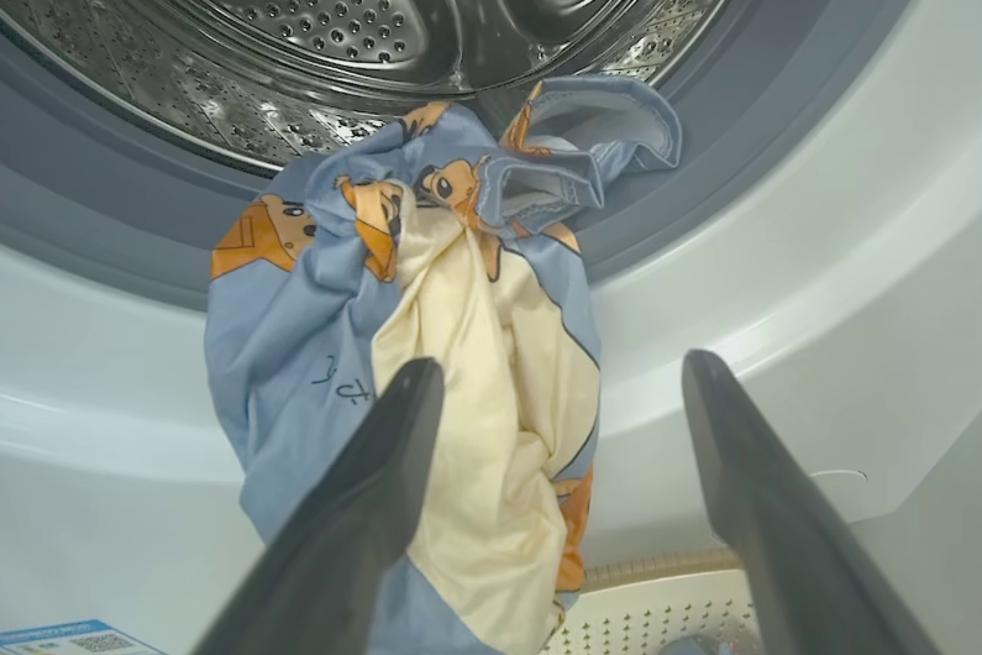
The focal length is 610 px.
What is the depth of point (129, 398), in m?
0.219
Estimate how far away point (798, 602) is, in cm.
6.2
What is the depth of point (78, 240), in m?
0.178
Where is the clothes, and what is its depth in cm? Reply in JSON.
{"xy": [309, 351], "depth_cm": 18.4}
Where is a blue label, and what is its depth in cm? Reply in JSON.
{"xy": [80, 648], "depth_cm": 31.3}
